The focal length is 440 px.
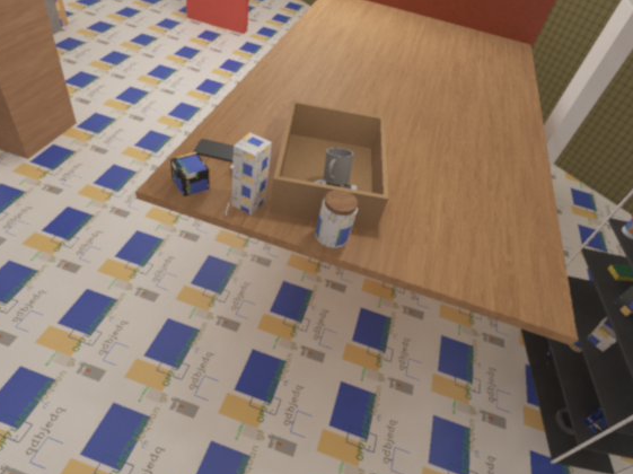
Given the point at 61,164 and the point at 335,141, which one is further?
the point at 61,164

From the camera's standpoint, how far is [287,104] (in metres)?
1.596

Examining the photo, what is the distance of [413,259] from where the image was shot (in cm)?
116.7

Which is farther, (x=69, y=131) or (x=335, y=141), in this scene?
(x=69, y=131)

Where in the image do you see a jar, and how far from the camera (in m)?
[336, 218], 1.062 m

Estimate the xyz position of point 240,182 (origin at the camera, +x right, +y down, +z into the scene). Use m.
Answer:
(-0.194, -0.141, 1.118)

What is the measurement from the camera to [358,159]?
1.427m

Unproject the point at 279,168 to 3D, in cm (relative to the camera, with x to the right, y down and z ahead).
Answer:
(-9.8, -17.9, 114.3)

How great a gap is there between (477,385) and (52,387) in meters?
1.584

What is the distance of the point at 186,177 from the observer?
1143 mm

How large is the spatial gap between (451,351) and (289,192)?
3.729 ft

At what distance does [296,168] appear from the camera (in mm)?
1343

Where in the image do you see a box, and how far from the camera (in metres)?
[190,174], 1.143 metres

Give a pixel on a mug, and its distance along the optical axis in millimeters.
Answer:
(337,166), 1186 millimeters

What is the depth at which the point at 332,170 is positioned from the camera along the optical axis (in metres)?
1.196

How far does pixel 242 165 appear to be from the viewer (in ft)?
3.538

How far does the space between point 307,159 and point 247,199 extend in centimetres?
31.7

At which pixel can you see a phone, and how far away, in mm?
[214,150], 1330 mm

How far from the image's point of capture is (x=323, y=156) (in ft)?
4.623

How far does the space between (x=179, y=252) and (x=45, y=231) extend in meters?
0.599

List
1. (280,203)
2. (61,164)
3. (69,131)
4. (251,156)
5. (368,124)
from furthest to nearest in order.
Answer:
(69,131), (61,164), (368,124), (280,203), (251,156)
